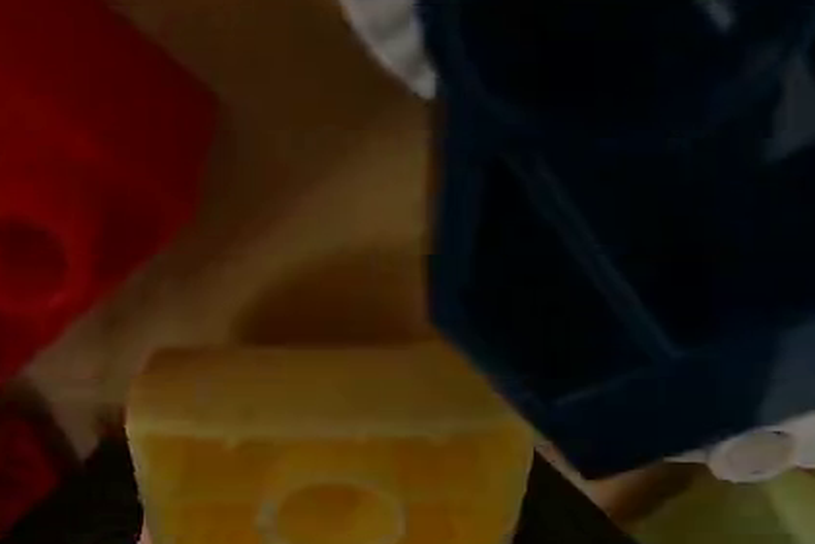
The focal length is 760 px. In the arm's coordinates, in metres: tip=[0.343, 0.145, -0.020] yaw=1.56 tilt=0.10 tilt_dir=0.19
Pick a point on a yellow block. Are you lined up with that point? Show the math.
Yellow block: at (334, 506)
Spot straight below the gripper: (306, 474)
Gap right in the image ≈ 0.003 m
Gap up in the image ≈ 0.018 m, ignoring height (the point only appears below the landing spot because of the viewpoint)
Image right, in the arm's axes = (cos(yaw), sin(yaw)) = (cos(1.56), sin(1.56)) = (0.011, 1.000)
Image up, in the arm's axes = (-sin(yaw), cos(yaw)) = (-1.000, 0.011)
Move = gap right × image right + gap up × image up = 0.003 × (0.011, 1.000) + 0.018 × (-1.000, 0.011) = (-0.018, 0.003) m
New position = tip + move = (0.343, 0.145) + (-0.018, 0.003) = (0.325, 0.148) m
Length of the move = √((-0.018)² + 0.003²) = 0.018 m
Lined up (within 0.02 m)? 0.018 < 0.02, so yes
